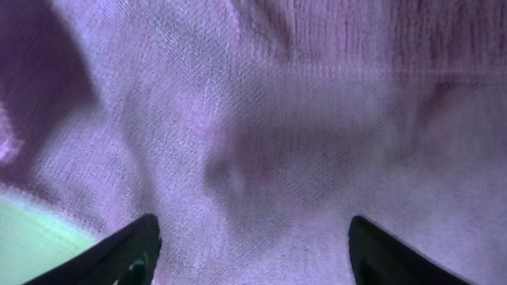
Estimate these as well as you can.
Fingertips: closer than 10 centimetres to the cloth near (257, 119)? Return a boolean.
true
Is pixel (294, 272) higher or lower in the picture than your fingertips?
lower
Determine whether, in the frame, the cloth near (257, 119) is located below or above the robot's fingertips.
above
